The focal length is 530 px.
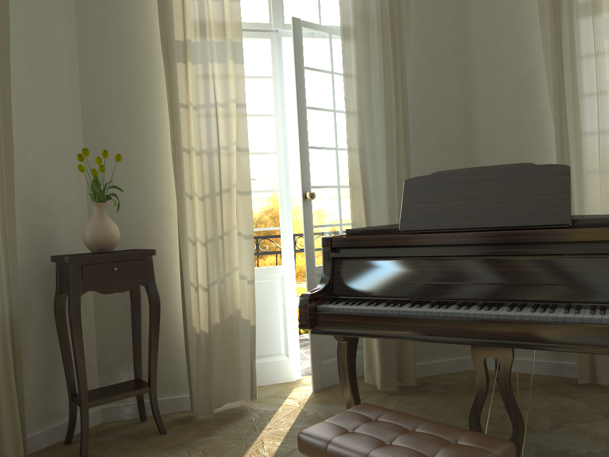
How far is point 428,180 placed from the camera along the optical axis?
2.47 meters

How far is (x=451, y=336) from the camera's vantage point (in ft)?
6.82

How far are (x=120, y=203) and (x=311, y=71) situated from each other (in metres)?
1.67

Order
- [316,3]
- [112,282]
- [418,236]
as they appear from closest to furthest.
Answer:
[418,236] → [112,282] → [316,3]

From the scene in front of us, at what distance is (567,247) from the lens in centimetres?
208

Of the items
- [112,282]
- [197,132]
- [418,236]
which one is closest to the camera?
[418,236]

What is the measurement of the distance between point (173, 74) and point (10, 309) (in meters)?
1.71

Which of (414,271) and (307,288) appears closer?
(414,271)

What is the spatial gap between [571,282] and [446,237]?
1.67 feet

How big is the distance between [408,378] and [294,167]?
7.91 m

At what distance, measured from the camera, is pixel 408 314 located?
86.0 inches

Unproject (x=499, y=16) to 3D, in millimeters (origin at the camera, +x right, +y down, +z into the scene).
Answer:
(1468, -1593, 3963)

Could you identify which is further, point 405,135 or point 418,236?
point 405,135

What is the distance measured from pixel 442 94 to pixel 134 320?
9.12 ft

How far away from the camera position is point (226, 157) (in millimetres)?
3497

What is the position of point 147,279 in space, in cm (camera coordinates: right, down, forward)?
(-94, 31, 315)

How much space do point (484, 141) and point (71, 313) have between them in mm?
3119

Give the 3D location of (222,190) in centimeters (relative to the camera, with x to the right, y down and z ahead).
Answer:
(-54, -25, 350)

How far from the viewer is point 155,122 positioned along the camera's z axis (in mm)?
3530

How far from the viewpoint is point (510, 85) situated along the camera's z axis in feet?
13.0

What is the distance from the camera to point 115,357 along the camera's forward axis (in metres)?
3.47

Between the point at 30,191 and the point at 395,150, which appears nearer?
the point at 30,191

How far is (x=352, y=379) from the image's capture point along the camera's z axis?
2.68m
